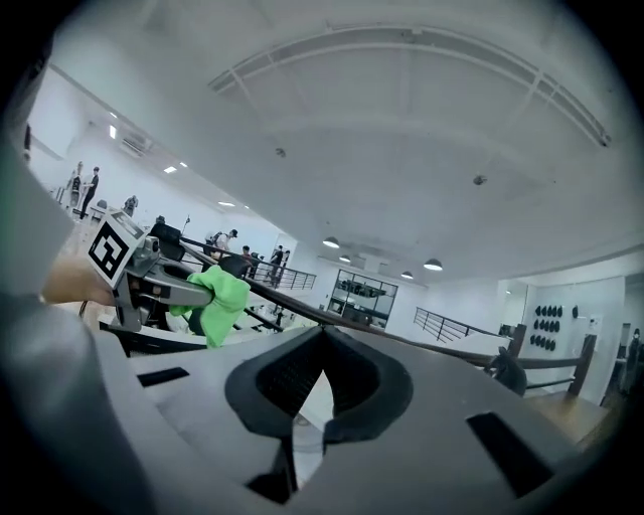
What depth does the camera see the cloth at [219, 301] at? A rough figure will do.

19 centimetres

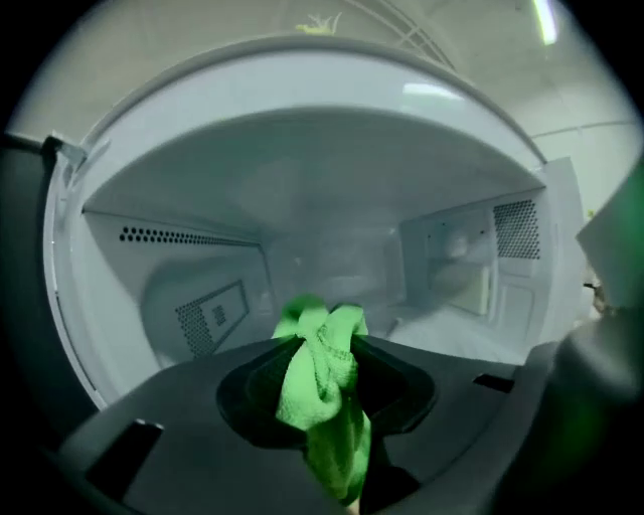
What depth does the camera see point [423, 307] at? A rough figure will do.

25 centimetres

